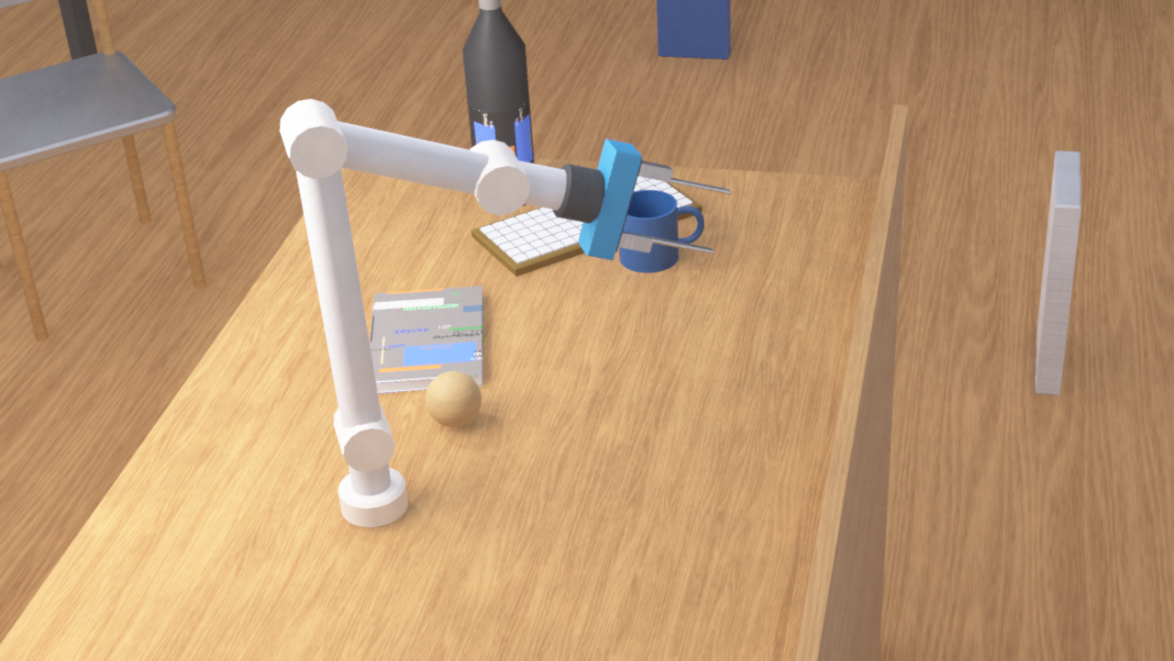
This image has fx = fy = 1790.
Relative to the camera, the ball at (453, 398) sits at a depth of 2.09m.
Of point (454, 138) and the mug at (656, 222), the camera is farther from point (454, 138).
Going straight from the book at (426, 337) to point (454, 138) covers 2.58m.
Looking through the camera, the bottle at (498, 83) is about 2.47m away.
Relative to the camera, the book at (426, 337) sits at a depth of 2.28m.
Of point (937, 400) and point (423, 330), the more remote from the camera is point (937, 400).
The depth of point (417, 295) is 2.36m.
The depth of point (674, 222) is 2.39m.
